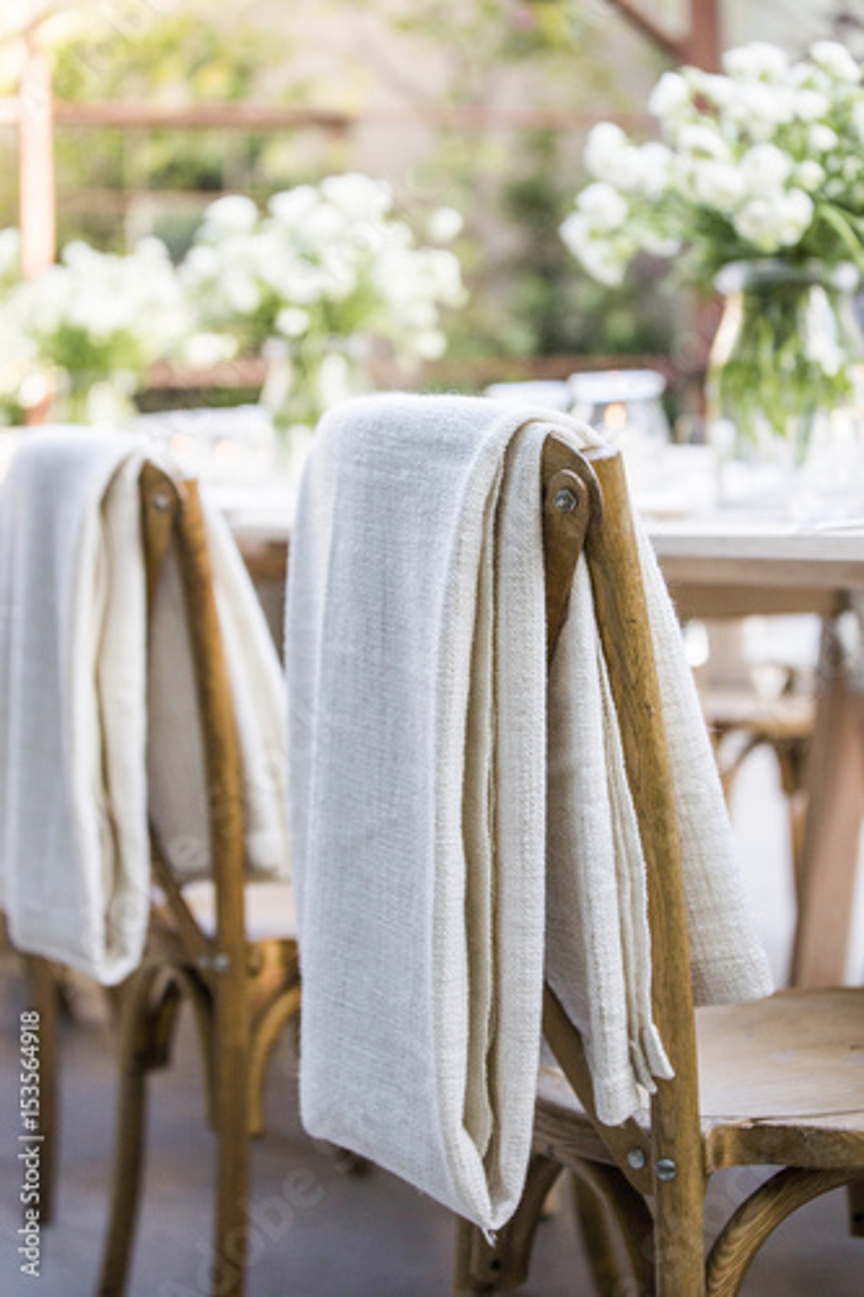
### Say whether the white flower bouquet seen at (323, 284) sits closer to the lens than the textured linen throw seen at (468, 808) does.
Nope.

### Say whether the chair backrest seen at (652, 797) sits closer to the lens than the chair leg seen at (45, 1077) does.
Yep.

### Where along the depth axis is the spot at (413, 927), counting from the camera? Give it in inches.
I'd say 73.5 inches.

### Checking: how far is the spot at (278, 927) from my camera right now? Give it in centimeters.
Depth: 239.5 centimeters.

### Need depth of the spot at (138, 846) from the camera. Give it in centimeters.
The spot at (138, 846) sits about 230.1 centimeters away.

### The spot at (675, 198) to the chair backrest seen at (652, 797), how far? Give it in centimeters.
~96.7 centimeters

